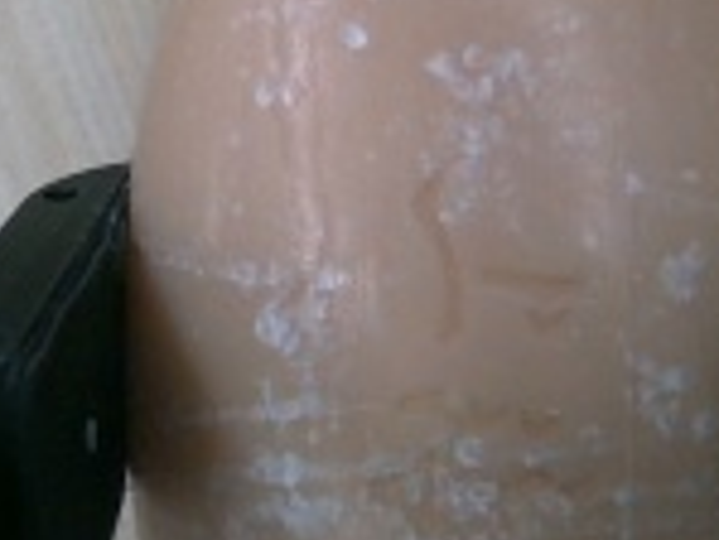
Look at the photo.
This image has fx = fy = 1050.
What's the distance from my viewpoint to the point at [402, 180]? 7.1 cm
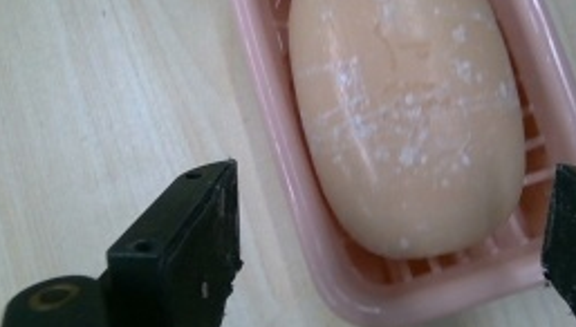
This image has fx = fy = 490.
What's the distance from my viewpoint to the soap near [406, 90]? 12.0 cm
